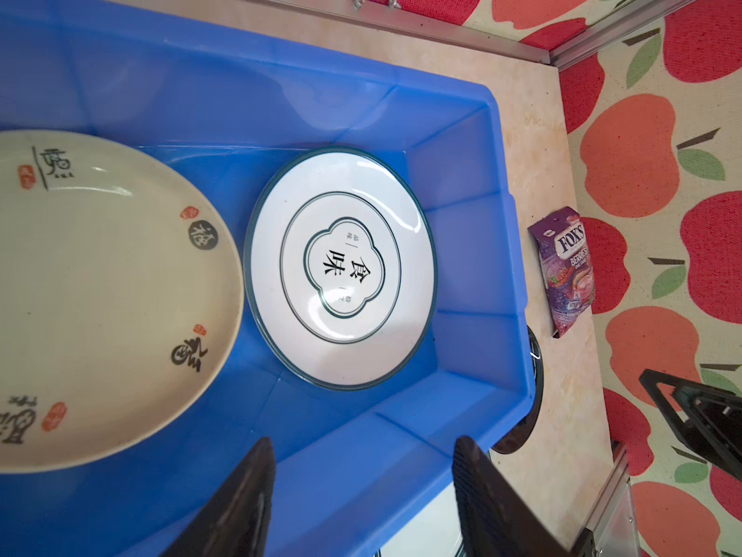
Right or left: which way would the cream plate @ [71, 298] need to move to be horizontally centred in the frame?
Right

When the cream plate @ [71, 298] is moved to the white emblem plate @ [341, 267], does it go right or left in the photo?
Right

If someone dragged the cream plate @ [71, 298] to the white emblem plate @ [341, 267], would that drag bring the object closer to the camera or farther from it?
Farther

